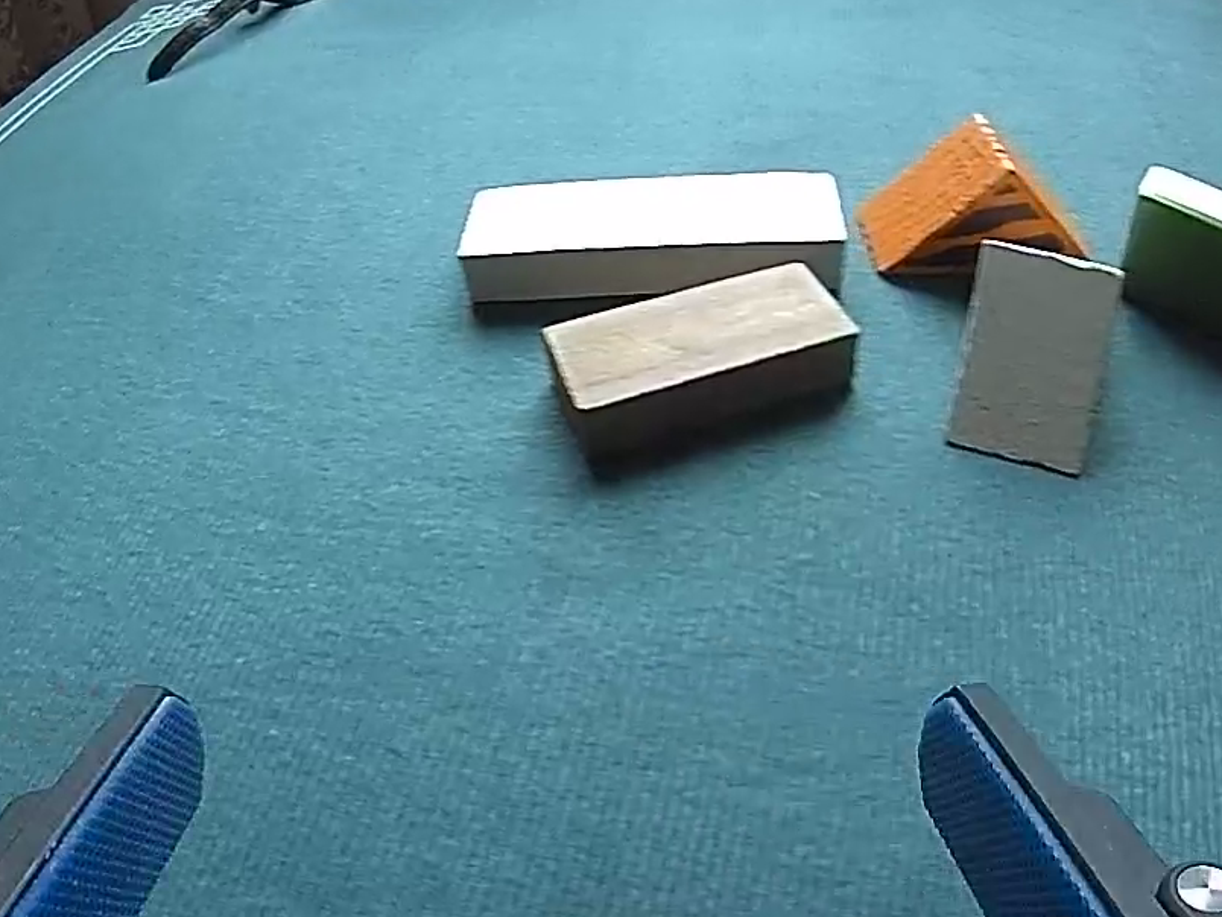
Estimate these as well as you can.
[request] To move the green-and-white block at (1207, 254) onto the spot of the brown wooden block at (649, 370) by the shortest path, which way does it go in the image, right or left?
[reply] left
[request] If the wrist camera were aimed at the white block at (640, 233), which way should it pan to aim at the green-and-white block at (1207, 254), right or left?
[reply] right
